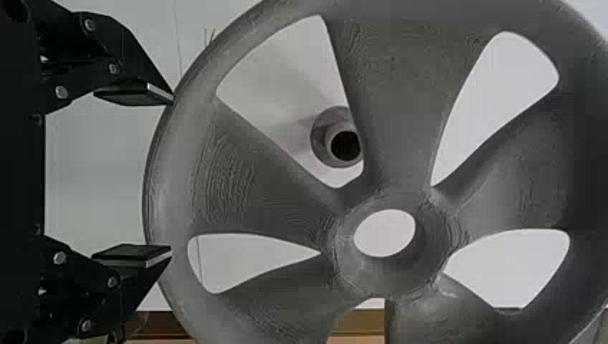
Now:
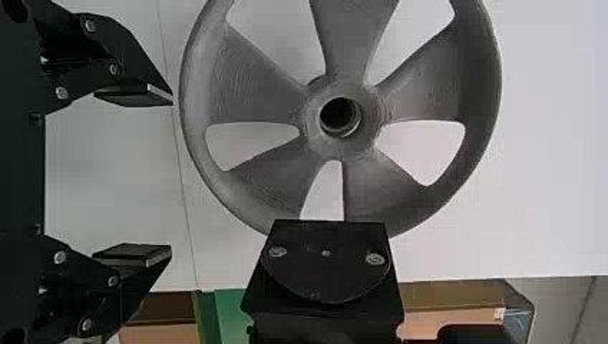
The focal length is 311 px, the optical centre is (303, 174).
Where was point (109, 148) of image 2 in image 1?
[126, 170]
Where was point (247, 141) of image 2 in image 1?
hidden
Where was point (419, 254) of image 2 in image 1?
hidden
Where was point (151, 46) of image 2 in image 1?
[170, 76]
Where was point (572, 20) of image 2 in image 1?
hidden
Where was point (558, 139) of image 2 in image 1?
hidden
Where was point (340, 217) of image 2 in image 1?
hidden
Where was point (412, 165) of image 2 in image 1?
hidden
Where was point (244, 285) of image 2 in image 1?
hidden
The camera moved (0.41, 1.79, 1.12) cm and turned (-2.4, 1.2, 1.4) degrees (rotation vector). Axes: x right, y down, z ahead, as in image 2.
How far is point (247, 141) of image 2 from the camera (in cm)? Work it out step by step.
Same point in image 1: hidden, so can't triangulate
Estimated depth ≈ 41.1 cm
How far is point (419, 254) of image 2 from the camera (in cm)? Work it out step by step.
Same point in image 1: hidden, so can't triangulate
Estimated depth ≈ 48.0 cm
